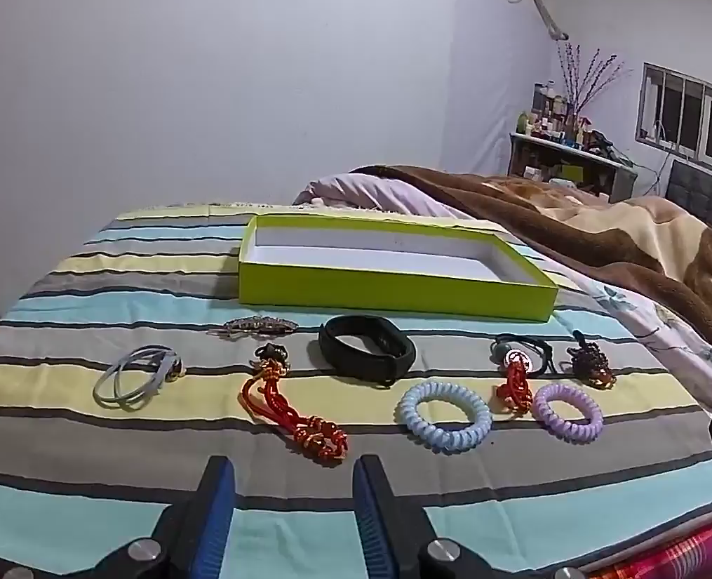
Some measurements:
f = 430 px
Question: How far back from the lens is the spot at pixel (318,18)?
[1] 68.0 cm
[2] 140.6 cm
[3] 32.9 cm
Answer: 2

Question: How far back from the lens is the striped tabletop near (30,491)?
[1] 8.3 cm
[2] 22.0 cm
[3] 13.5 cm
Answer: 3

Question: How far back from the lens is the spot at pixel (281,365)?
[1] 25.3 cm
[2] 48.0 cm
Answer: 1

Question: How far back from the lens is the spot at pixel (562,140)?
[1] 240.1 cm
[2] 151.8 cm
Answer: 1

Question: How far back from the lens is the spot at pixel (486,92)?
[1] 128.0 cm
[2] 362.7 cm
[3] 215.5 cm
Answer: 3

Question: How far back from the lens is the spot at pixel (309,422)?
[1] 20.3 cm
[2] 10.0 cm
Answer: 1

